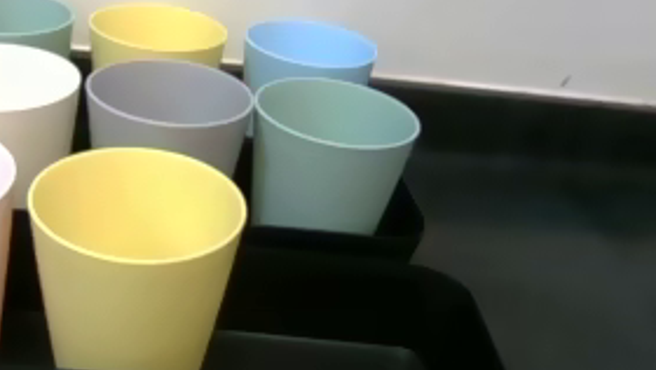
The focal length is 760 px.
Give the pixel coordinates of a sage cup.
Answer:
(3, 24)

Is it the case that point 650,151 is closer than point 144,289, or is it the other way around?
point 144,289

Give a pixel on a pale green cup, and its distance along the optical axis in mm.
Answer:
(333, 153), 323 mm

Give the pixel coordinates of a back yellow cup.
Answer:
(158, 40)

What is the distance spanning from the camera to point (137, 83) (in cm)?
35.2

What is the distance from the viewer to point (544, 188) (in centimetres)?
54.3

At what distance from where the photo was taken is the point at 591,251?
0.475 meters

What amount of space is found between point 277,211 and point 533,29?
0.861 ft

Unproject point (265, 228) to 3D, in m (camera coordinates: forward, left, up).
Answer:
(0.335, 0.028, -0.019)

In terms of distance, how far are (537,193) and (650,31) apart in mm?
129

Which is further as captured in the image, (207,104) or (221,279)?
(207,104)

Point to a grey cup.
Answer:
[169,111]

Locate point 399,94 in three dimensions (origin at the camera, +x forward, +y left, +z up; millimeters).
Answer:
(516, -44, 58)

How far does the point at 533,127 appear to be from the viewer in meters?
0.545

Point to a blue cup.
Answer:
(312, 55)

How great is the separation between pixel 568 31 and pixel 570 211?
0.118 meters

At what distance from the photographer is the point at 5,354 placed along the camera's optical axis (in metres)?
0.283

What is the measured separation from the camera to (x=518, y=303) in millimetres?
406

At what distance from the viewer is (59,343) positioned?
0.831 ft

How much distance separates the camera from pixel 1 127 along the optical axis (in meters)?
0.301

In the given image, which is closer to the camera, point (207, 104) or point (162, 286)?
point (162, 286)

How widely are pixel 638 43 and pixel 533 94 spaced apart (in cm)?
7.6
